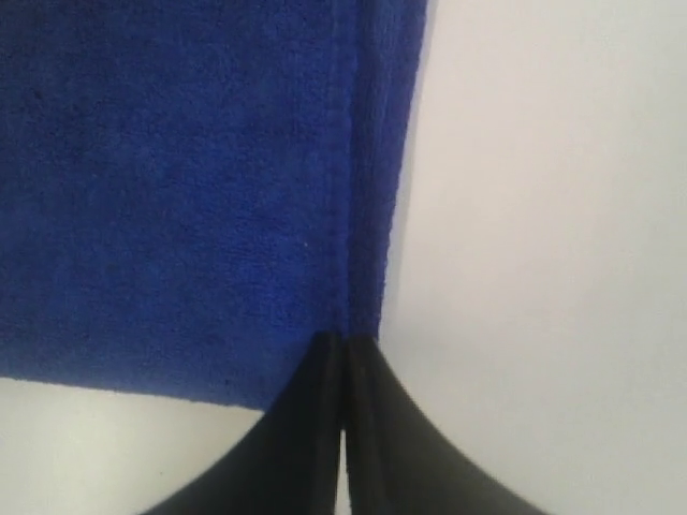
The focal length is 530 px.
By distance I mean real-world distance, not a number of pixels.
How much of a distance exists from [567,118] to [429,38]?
37mm

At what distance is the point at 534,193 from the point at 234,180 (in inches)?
2.90

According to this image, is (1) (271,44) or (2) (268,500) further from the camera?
(1) (271,44)

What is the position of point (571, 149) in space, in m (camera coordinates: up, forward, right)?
(0.020, 0.125, 0.054)

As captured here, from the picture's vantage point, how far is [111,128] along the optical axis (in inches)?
5.37

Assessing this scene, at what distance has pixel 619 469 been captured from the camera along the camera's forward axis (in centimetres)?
13.2

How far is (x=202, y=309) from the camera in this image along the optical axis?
141 millimetres

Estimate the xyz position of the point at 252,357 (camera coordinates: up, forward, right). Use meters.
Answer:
(-0.033, 0.140, -0.024)

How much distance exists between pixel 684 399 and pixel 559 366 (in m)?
0.030

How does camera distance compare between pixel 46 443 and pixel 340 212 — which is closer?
pixel 340 212

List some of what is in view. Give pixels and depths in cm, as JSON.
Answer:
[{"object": "towel", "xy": [194, 193], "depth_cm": 13.6}]

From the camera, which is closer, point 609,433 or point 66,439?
point 609,433

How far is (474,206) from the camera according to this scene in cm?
12.9

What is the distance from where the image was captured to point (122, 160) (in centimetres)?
13.7

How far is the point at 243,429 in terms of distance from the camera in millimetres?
146

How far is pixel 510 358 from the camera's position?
13.3cm

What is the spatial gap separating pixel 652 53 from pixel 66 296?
158 millimetres

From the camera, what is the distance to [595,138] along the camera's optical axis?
0.124m
